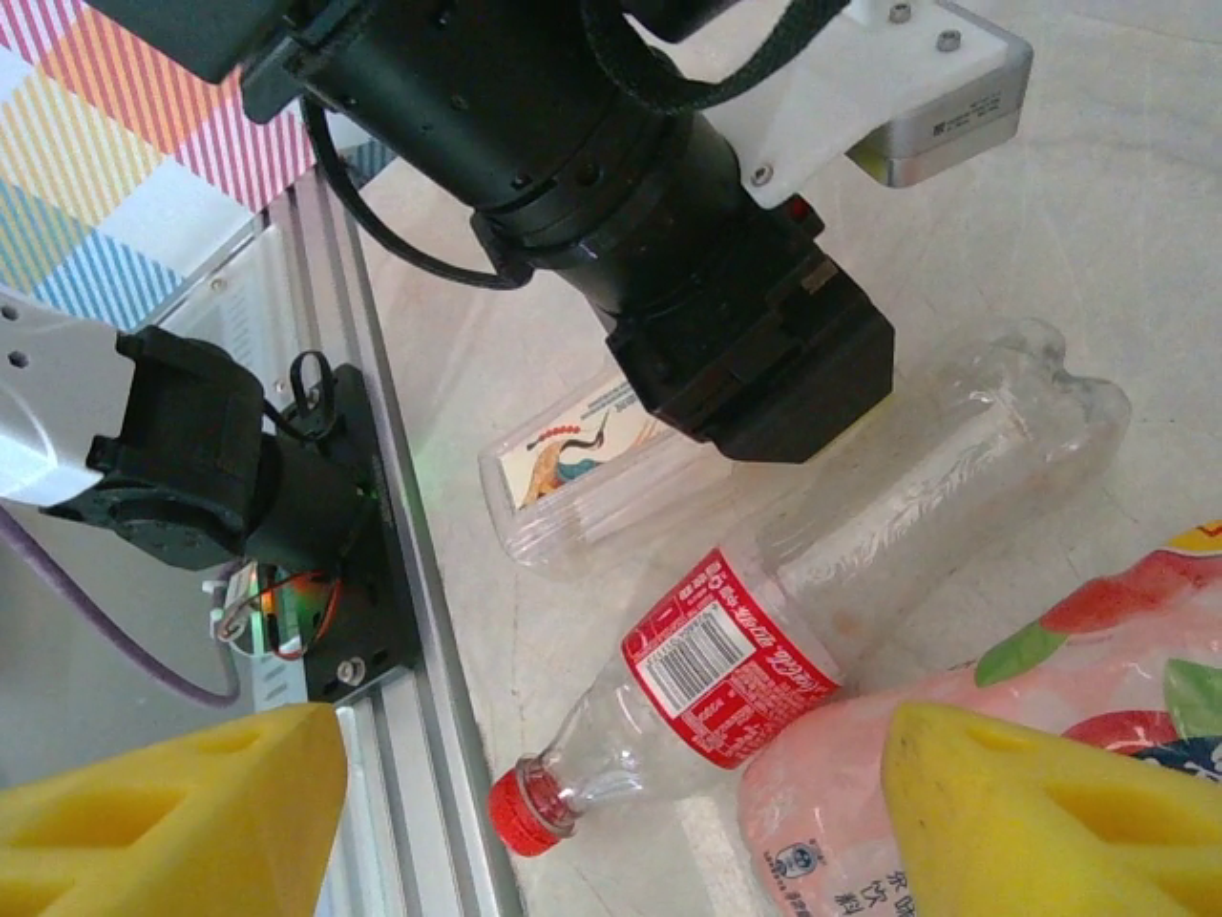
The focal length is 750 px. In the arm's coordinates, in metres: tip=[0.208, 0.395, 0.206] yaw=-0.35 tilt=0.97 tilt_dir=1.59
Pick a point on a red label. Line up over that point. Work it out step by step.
Red label: at (718, 669)
Going straight down, the gripper lands at: (846, 769)
Offset right in the picture ≈ -0.032 m
Offset up in the picture ≈ 0.028 m
Picture right, in the arm's axes = (cos(yaw), sin(yaw)) = (cos(-0.35), sin(-0.35)) = (0.939, -0.343)
Picture up, in the arm's axes = (-sin(yaw), cos(yaw)) = (0.343, 0.939)
Move = offset right · picture right + offset up · picture up = -0.032 · (0.939, -0.343) + 0.028 · (0.343, 0.939) = (-0.020, 0.037) m
Target = tip + move = (0.208, 0.395) + (-0.020, 0.037) = (0.188, 0.432) m
Distance to move = √((-0.020)² + 0.037²) = 0.042 m
Lined up before moving (within 0.02 m)? 0.042 ≥ 0.02, so no
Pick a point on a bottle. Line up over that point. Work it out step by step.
Bottle: at (995, 434)
Going straight down, the gripper lands at: (846, 769)
Offset right in the picture ≈ 0.054 m
Offset up in the picture ≈ 0.090 m
Picture right, in the arm's axes = (cos(yaw), sin(yaw)) = (cos(-0.35), sin(-0.35)) = (0.939, -0.343)
Picture up, in the arm's axes = (-sin(yaw), cos(yaw)) = (0.343, 0.939)
Move = offset right · picture right + offset up · picture up = 0.054 · (0.939, -0.343) + 0.090 · (0.343, 0.939) = (0.082, 0.066) m
Target = tip + move = (0.208, 0.395) + (0.082, 0.066) = (0.290, 0.461) m
Distance to move = √(0.082² + 0.066²) = 0.105 m
Lined up before moving (within 0.02 m)? 0.105 ≥ 0.02, so no
